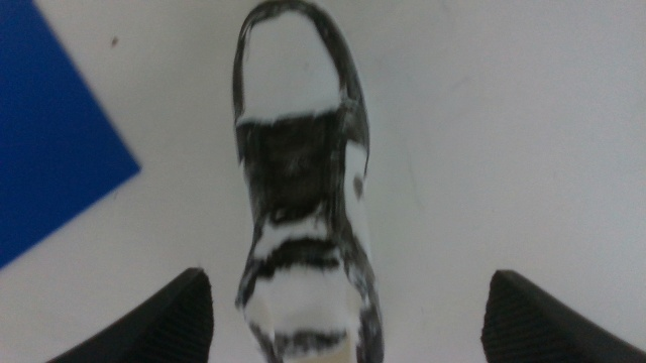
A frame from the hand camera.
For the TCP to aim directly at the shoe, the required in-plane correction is 12 mm to the left and 17 mm up.
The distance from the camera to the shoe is 151 mm.
